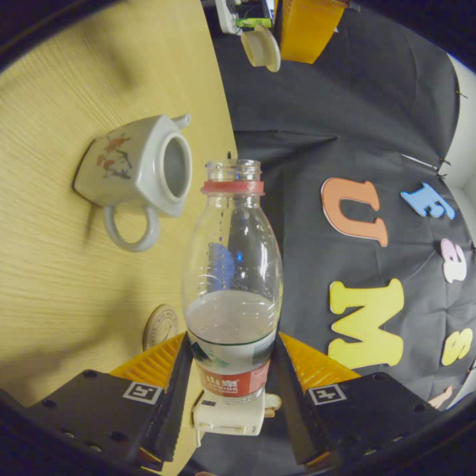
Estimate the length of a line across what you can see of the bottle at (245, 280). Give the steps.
Real span ≈ 5.0 cm
Endpoints: (182, 280), (281, 280)
Span in the image = 281 - 182 = 99 px
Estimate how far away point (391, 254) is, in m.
0.657
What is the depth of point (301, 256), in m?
0.696
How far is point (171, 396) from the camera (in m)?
0.070
